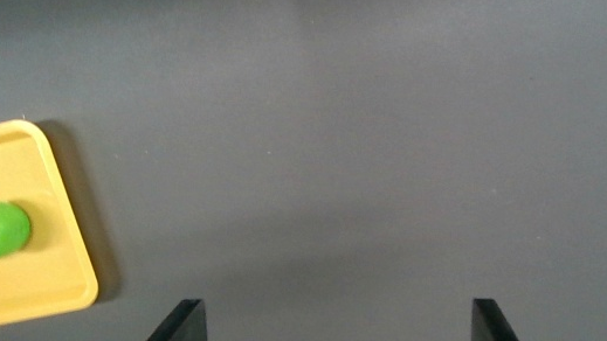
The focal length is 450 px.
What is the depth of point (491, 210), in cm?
58.4
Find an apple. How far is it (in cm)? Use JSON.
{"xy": [4, 230], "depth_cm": 58.2}
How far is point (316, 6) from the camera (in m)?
0.549
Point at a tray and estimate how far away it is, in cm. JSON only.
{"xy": [41, 283], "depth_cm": 64.7}
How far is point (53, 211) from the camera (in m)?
0.624
